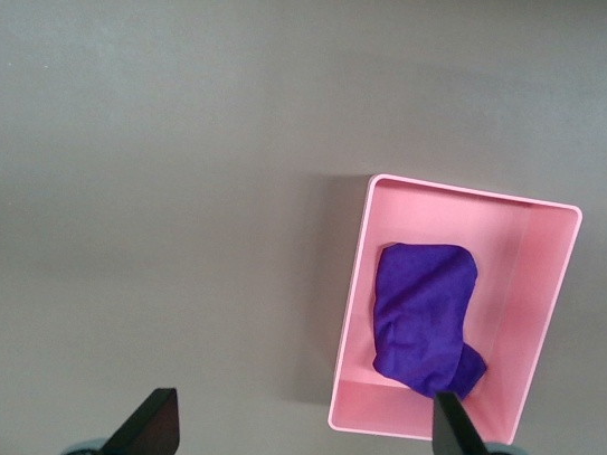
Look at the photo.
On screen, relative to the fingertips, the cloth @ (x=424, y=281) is higher.
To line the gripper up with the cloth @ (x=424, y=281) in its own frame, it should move 0.129 meters right and 0.039 meters down.
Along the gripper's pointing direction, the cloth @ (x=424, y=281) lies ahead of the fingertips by 0.414 meters.
